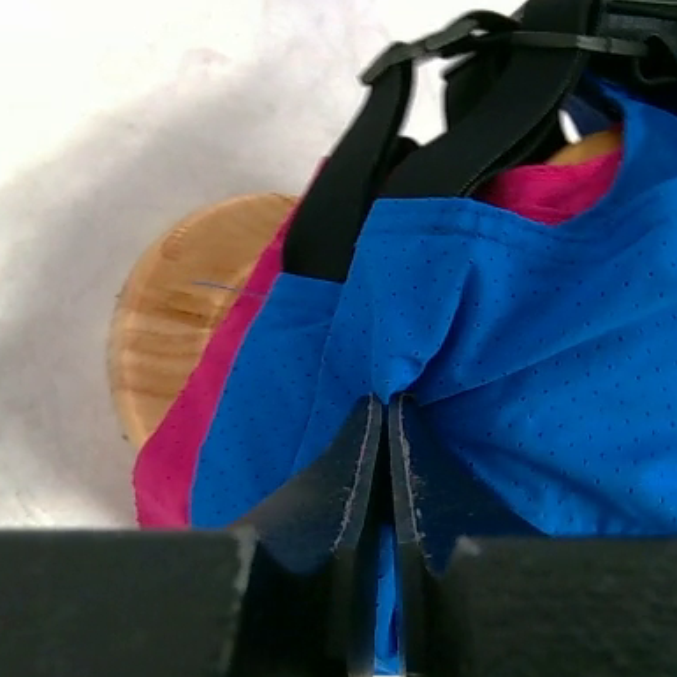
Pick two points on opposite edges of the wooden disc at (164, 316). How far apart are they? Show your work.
True size ≈ 10.2 cm
Endpoints: (114, 399), (237, 198)
Apparent size = √((237 - 114)² + (399 - 198)²) = 236 px
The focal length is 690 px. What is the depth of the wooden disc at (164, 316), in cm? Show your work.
Distance = focal length · true size / apparent size = 690 · 10.2 / 236 = 29.8 cm
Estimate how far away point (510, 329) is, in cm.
14.3
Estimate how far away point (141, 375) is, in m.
0.282
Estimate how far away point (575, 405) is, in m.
0.138
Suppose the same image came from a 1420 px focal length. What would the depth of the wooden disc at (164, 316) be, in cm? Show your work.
Distance = focal length · true size / apparent size = 1420 · 10.2 / 236 = 61.4 cm
